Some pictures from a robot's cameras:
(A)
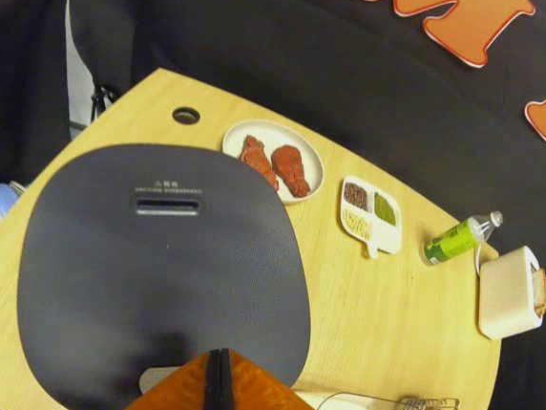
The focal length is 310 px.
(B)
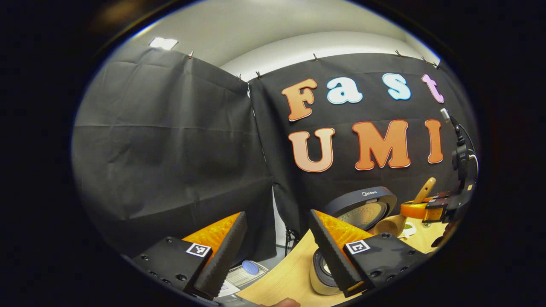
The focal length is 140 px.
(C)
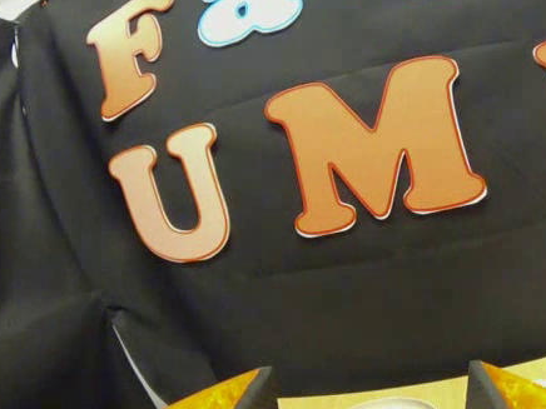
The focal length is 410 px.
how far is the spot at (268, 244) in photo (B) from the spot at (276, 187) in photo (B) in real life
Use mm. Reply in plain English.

Roughly 651 mm in a straight line.

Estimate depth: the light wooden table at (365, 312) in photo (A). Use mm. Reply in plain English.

459 mm.

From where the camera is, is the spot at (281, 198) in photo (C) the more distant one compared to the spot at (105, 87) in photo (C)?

No

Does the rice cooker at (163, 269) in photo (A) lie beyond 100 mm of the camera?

Yes

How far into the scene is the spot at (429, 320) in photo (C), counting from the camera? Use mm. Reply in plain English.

Maybe 708 mm.

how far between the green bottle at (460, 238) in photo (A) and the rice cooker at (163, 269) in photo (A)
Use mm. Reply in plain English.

approx 581 mm

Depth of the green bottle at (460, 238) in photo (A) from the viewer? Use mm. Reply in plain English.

Approximately 542 mm.

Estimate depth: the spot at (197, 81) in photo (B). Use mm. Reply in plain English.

Depth: 607 mm.

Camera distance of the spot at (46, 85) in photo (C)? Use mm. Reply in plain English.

973 mm from the camera.

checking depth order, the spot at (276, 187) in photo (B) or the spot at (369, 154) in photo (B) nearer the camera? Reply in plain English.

I'd say the spot at (369, 154) in photo (B).

